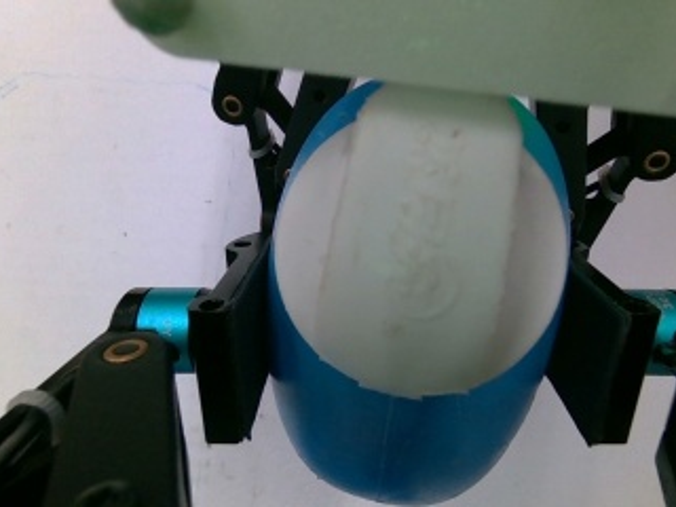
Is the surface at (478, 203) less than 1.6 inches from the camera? no
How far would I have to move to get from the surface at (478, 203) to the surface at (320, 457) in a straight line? 2.3 inches
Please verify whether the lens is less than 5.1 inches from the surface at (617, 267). no
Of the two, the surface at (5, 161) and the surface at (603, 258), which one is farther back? the surface at (5, 161)
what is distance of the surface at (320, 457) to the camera 3.5 inches
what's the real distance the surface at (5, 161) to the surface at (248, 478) 10.5 inches
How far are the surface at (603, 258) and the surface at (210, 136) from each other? 10.1 inches
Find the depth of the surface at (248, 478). 11.5 inches
